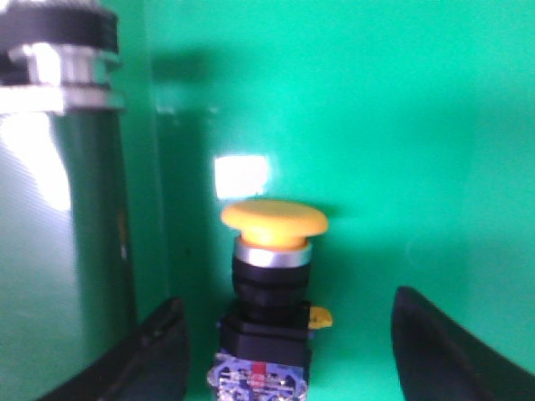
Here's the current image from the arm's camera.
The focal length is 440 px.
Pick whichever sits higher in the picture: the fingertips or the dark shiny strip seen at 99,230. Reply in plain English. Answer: The dark shiny strip seen at 99,230 is higher in the picture.
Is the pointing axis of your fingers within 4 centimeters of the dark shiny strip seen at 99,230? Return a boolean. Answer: false
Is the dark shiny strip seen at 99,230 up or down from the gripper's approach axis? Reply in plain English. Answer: In the gripper frame, pointing straight at the dark shiny strip seen at 99,230 requires the gripper to move up.
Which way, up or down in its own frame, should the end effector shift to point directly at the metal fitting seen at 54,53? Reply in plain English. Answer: To aim directly at the metal fitting seen at 54,53, the end effector must shift, in its own frame, up.
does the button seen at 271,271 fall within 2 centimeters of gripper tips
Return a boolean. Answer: false
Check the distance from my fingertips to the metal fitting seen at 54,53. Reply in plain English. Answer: The gap between the jaw tips and the metal fitting seen at 54,53 is about 9.2 centimeters.
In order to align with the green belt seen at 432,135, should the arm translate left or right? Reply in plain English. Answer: To reach the green belt seen at 432,135, the hand has to go right.
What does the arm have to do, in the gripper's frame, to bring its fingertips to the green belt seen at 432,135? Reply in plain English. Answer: The fingertips will meet the green belt seen at 432,135 after a gripper-frame move of 5.4 centimeters right, 3.5 centimeters up and 7.6 centimeters forward.
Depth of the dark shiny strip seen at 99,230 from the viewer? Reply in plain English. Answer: The depth at the dark shiny strip seen at 99,230 is 11.9 centimeters.
